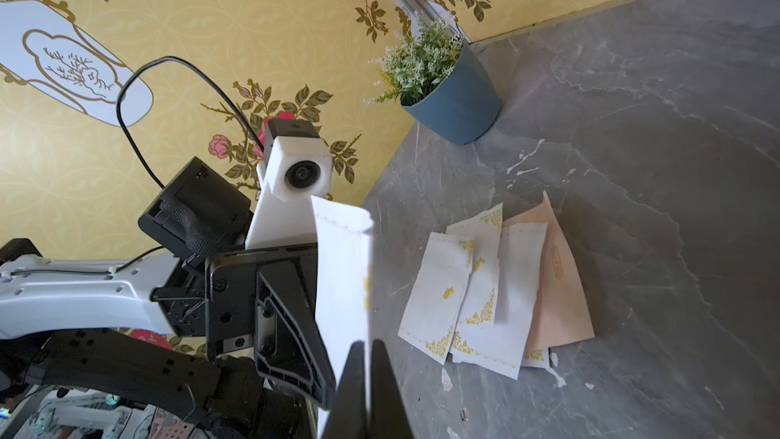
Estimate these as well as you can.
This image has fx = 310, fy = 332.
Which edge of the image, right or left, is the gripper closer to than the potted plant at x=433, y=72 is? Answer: left
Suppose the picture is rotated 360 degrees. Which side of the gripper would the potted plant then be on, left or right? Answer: right
